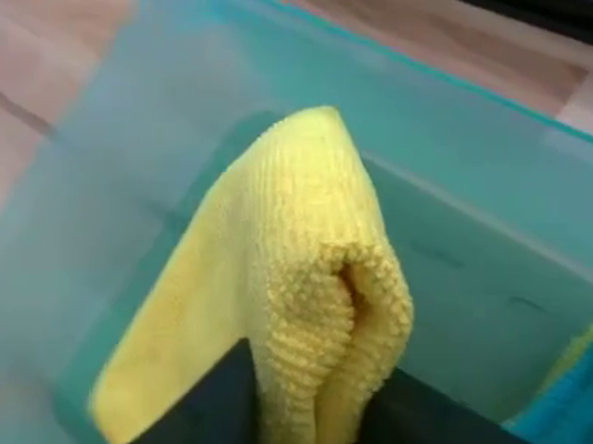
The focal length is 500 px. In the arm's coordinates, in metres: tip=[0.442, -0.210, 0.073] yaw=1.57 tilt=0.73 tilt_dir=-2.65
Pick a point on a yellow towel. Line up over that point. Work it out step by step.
Yellow towel: at (263, 292)
Where the gripper would land: (308, 357)
Gap right in the image: about 0.003 m
Gap up in the image: about 0.007 m
Image right, in the arm's axes = (cos(yaw), sin(yaw)) = (cos(1.57), sin(1.57)) = (0.001, 1.000)
Image up, in the arm's axes = (-sin(yaw), cos(yaw)) = (-1.000, 0.001)
Move = gap right * image right + gap up * image up = 0.003 * (0.001, 1.000) + 0.007 * (-1.000, 0.001) = (-0.007, 0.003) m
Target = tip + move = (0.442, -0.210) + (-0.007, 0.003) = (0.435, -0.207) m
Distance to move = sqrt((-0.007)^2 + 0.003^2) = 0.008 m
Lined up already (within 0.02 m)? 0.008 < 0.02, so yes
